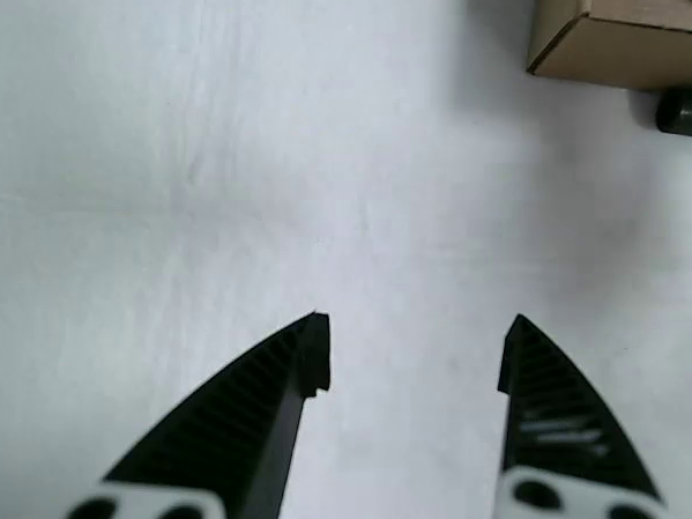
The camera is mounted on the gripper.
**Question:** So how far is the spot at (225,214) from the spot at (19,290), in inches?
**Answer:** 3.6 in

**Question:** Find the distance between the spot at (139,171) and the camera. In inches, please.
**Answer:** 8.7 in

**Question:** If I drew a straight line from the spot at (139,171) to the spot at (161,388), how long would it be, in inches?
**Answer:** 3.6 in

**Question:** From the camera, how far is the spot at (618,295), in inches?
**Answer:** 8.4 in

